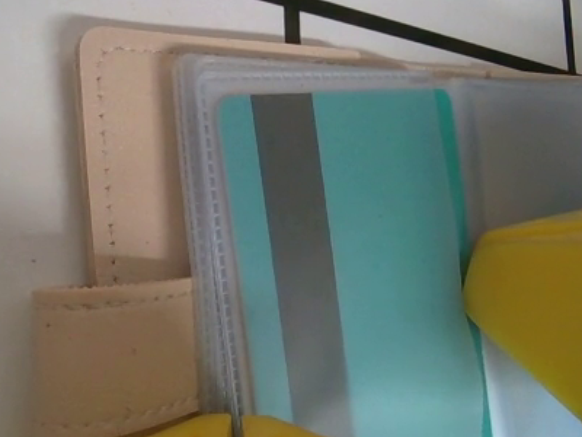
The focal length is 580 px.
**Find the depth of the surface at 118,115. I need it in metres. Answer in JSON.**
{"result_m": 0.097}

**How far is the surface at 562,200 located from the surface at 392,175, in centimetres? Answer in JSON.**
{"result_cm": 6.1}

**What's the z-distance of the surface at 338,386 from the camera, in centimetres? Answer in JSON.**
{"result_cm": 10.5}

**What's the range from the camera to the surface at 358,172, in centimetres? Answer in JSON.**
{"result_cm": 11.3}

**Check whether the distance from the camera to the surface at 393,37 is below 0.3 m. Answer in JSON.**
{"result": true}

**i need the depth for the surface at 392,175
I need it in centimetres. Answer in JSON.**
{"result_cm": 11.7}

